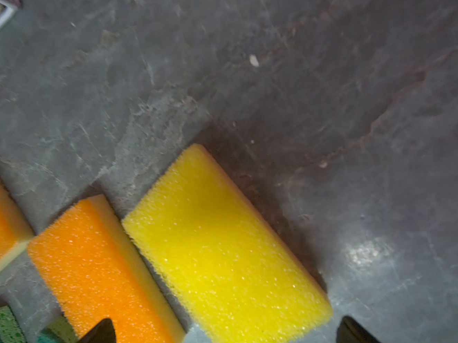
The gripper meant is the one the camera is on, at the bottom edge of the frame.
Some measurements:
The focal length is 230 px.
[INFO] side offset from the gripper to the flat rectangular yellow foam sponge at (225, 250): right by 0.003 metres
[INFO] the flat rectangular orange foam sponge at (107, 272) sideways correction: left by 0.076 metres
[INFO] sensor-to-flat rectangular orange foam sponge at (107, 272) distance: 0.157 metres
[INFO] the flat rectangular yellow foam sponge at (225, 250) up/down from approach axis (gripper frame): up by 0.004 metres
[INFO] jaw tips to the flat rectangular yellow foam sponge at (225, 250) forward along the gripper's pointing direction: 0.045 metres
